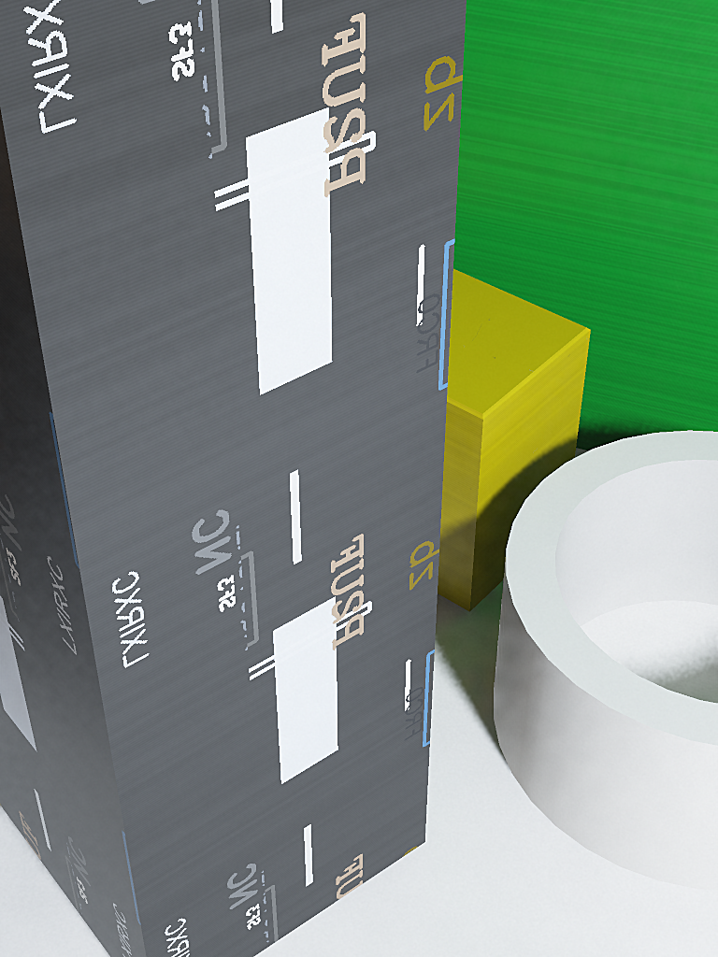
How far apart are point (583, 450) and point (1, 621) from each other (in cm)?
21.3

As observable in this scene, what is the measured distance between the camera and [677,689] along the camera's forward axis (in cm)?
37.0

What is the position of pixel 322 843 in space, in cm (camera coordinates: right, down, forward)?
(-0.7, 7.4, 30.7)

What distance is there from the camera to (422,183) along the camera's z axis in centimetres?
22.1

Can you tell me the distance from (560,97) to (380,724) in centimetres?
16.6

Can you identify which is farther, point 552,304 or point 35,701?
point 552,304

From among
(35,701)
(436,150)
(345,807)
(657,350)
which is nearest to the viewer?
(436,150)

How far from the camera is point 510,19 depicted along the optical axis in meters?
0.363

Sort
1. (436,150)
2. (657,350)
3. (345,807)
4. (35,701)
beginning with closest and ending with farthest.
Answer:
(436,150), (35,701), (345,807), (657,350)

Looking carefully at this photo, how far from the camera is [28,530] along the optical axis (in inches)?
9.16

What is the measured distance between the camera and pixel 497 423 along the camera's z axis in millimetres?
353

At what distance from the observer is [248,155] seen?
198mm

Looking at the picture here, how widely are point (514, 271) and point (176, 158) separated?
227 millimetres

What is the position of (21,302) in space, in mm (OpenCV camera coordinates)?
(-43, -22, 192)

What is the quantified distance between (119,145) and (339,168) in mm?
37

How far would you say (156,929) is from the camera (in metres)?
0.285

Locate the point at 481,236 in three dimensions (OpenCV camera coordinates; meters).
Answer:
(0.033, -0.064, 0.405)

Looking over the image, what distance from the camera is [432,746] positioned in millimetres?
357

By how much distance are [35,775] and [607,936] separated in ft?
0.405

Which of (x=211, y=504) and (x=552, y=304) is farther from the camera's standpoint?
(x=552, y=304)

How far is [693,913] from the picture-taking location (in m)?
0.324

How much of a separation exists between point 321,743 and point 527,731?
0.066m
